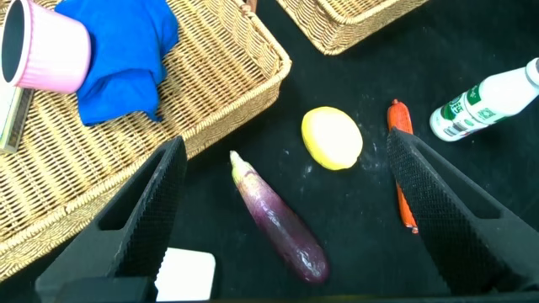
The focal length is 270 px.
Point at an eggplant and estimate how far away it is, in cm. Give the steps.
Position in the image: (280, 223)
Endpoints: (231, 160), (323, 281)
Size in pixels = √((323 − 231)² + (281 − 160)²) = 152 px
Physical size ≈ 16.6 cm
Depth = focal length × physical size ÷ size in pixels = 270 × 16.6 ÷ 152 = 29.5 cm
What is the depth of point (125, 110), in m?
0.291
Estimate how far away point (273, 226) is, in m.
0.286
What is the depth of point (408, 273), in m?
0.324
